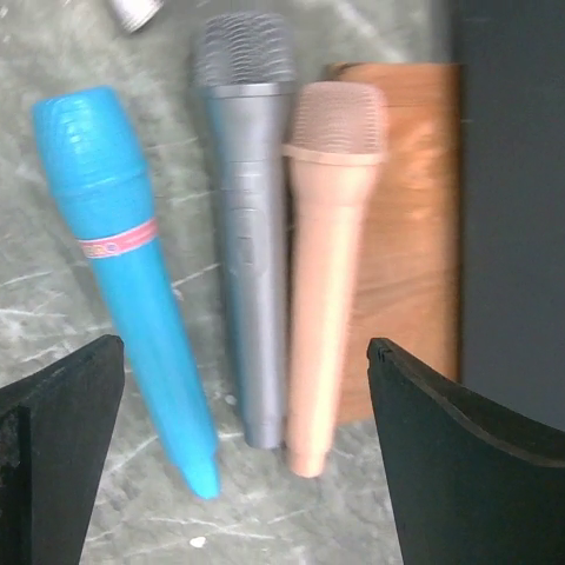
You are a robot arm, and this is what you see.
### If the silver microphone near 244,59 were nudged slightly to the left in the image, would the gap between it and the turquoise plastic microphone near 95,165 in the photo shrink?
yes

### When the silver microphone near 244,59 is pulled away from the turquoise plastic microphone near 95,165, which side of the silver microphone near 244,59 goes first, right or left?
right

### Which vertical rule-of-thirds line is the wooden board near 407,271 nearer to: right or left?
right

